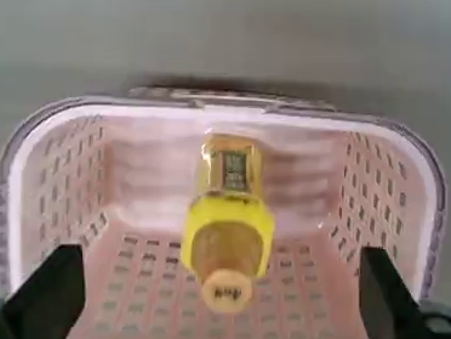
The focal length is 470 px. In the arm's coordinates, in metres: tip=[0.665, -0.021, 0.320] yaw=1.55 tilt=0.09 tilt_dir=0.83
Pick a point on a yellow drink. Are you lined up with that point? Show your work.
Yellow drink: pixel (228, 215)
Going straight down, the gripper lands at: (223, 90)
Offset right in the image: about 0.002 m
Offset up in the image: about -0.054 m
Image right, in the arm's axes = (cos(yaw), sin(yaw)) = (cos(1.55), sin(1.55)) = (0.021, 1.000)
Image up, in the arm's axes = (-sin(yaw), cos(yaw)) = (-1.000, 0.021)
Move = offset right * image right + offset up * image up = 0.002 * (0.021, 1.000) + (-0.054) * (-1.000, 0.021) = (0.054, 0.001) m
Target = tip + move = (0.665, -0.021) + (0.054, 0.001) = (0.719, -0.020) m
Length of the move = sqrt(0.054^2 + 0.001^2) = 0.054 m
Lined up (within 0.02 m)? 0.054 >= 0.02, so no
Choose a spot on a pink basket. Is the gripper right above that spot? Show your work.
Pink basket: pixel (398, 190)
Going straight down, the gripper lands at: (223, 90)
Offset right in the image: about 0.131 m
Offset up in the image: about -0.055 m
Image right, in the arm's axes = (cos(yaw), sin(yaw)) = (cos(1.55), sin(1.55)) = (0.021, 1.000)
Image up, in the arm's axes = (-sin(yaw), cos(yaw)) = (-1.000, 0.021)
Move = offset right * image right + offset up * image up = 0.131 * (0.021, 1.000) + (-0.055) * (-1.000, 0.021) = (0.058, 0.130) m
Target = tip + move = (0.665, -0.021) + (0.058, 0.130) = (0.723, 0.109) m
Length of the move = sqrt(0.058^2 + 0.130^2) = 0.142 m
Lined up (within 0.02 m)? 0.142 >= 0.02, so no
